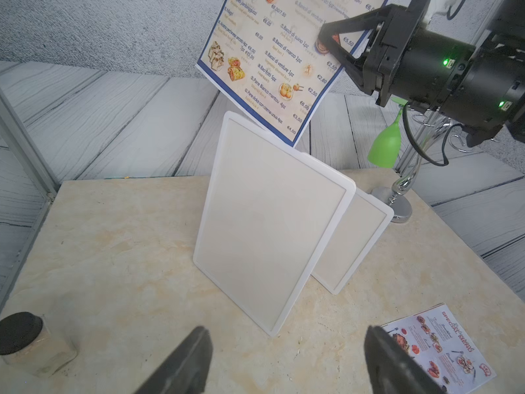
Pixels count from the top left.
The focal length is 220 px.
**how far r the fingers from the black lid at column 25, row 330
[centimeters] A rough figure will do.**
around 34 cm

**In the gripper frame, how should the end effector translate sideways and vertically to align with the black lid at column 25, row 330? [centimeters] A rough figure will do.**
left 29 cm, down 14 cm

